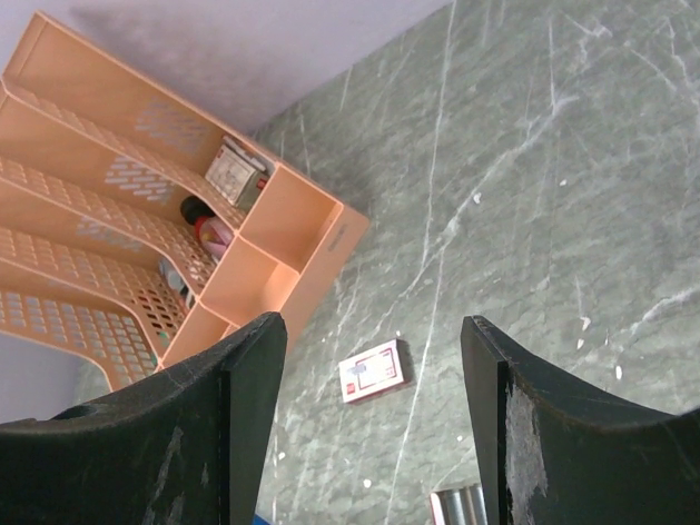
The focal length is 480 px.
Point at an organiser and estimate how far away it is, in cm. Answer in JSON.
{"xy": [53, 225], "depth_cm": 60.1}
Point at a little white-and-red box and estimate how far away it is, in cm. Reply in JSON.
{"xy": [371, 372], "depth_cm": 43.3}
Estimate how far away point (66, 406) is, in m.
0.807
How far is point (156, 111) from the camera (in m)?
0.614
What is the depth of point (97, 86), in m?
0.560
